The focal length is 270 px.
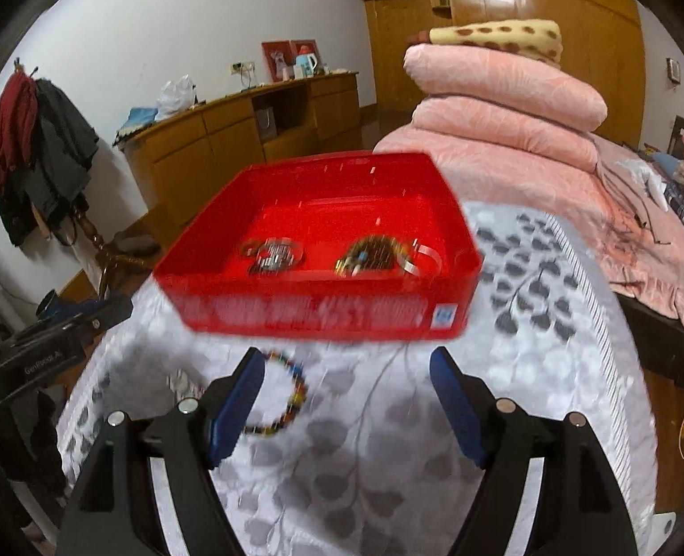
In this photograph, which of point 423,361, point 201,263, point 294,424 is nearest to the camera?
point 294,424

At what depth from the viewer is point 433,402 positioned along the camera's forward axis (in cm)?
15.6

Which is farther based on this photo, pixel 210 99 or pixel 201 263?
pixel 210 99

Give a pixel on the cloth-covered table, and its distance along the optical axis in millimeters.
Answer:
[546,347], 165 millimeters

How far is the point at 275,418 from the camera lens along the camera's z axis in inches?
6.35

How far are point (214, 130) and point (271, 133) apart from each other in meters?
0.49

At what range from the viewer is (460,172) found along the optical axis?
1.915 ft

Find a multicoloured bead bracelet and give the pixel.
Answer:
(284, 398)

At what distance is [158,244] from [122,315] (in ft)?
5.09

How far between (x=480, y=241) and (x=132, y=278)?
161.1cm

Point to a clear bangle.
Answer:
(420, 258)

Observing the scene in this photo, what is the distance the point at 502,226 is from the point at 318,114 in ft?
7.06

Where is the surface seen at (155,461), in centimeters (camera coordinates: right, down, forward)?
(-14.1, 13.5, 13.3)

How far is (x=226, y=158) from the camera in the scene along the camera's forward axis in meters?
1.45

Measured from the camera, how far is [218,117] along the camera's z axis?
1284 millimetres

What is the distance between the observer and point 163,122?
102.0 centimetres

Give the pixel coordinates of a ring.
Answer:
(273, 254)

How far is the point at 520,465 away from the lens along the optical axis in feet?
0.14

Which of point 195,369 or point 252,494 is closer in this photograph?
point 252,494

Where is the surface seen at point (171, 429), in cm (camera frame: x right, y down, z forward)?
(-4.9, 4.3, 5.8)

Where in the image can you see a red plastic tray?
[315,312]

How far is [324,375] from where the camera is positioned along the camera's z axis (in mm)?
182
